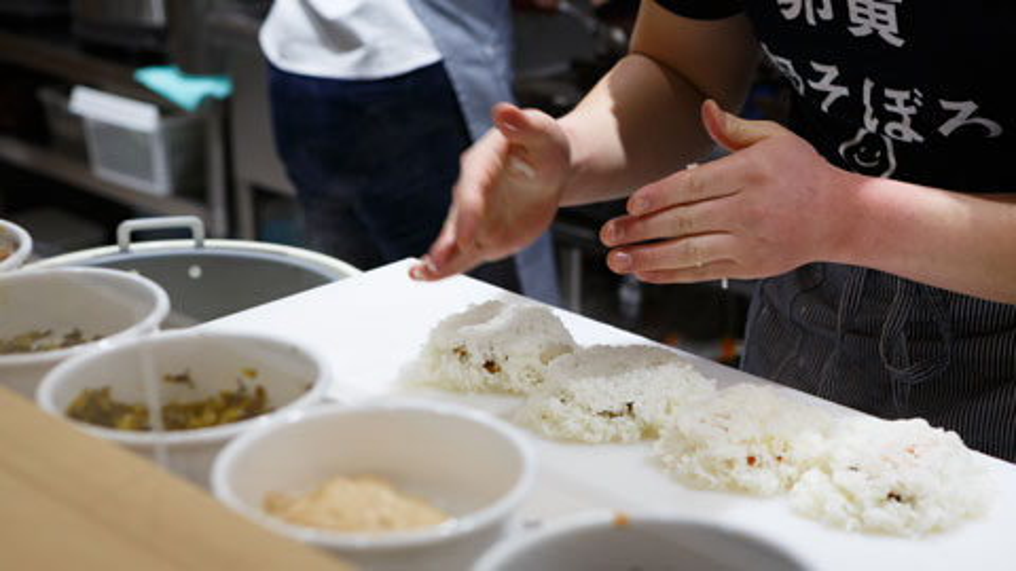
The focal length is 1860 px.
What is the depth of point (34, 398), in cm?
97.8
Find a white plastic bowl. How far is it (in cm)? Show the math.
Position in the image: (208, 381)
Opposite edges: (37, 398), (329, 377)
Size in the image = sqrt((329 - 37)^2 + (398 - 377)^2) = 293 px
True size ≈ 16.0 cm
Distance = focal length * true size / size in the image = 1860 * 16.0 / 293 = 101.6 cm
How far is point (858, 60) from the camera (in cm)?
135.8
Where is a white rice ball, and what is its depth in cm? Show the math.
Position in the image: (894, 479)
Opposite edges: (792, 489), (989, 479)
Size in the image = sqrt((989 - 792)^2 + (489 - 479)^2) = 197 px
True size ≈ 11.6 cm
Distance = focal length * true size / size in the image = 1860 * 11.6 / 197 = 109.5 cm
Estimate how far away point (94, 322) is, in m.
1.087
